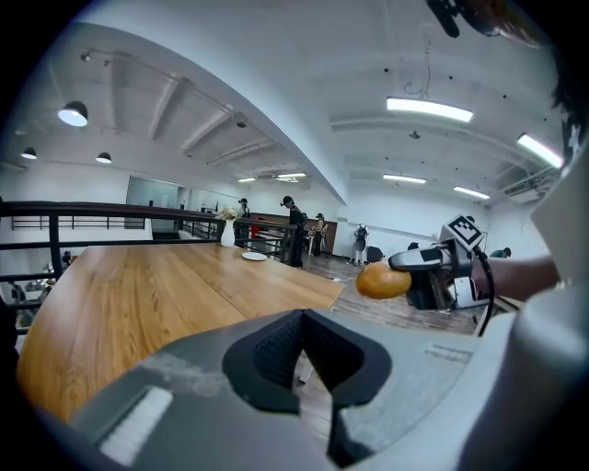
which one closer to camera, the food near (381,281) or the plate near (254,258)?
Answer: food
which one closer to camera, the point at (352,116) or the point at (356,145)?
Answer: point at (352,116)
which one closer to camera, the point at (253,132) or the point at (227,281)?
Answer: point at (227,281)
